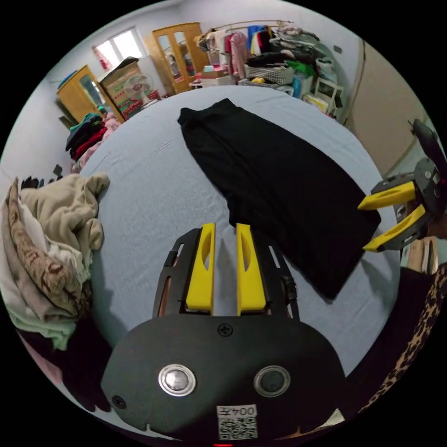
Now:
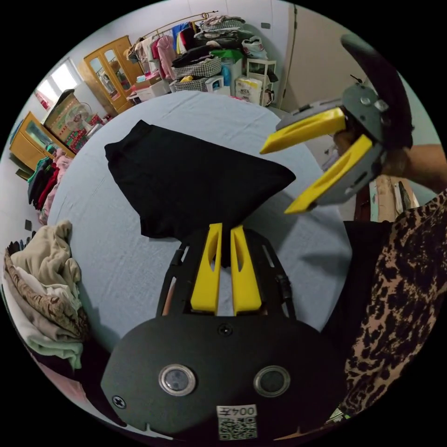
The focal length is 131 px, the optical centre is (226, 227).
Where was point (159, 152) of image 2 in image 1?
[255, 135]
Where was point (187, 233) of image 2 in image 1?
[292, 240]
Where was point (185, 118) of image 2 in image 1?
[278, 114]
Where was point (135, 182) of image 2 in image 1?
[220, 157]
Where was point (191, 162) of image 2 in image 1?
[298, 160]
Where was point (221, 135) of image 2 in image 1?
[320, 145]
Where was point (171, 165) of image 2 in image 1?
[273, 155]
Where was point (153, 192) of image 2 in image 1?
[248, 175]
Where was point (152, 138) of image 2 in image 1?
[243, 119]
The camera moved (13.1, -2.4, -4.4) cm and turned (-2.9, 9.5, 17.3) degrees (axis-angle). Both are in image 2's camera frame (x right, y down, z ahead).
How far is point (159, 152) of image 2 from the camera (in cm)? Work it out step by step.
Same point in image 1: (255, 135)
Lens distortion: too large to triangulate
Depth ≈ 27.9 cm
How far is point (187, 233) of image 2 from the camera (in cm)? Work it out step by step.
Same point in image 1: (292, 240)
Lens distortion: too large to triangulate
Depth ≈ 22.5 cm
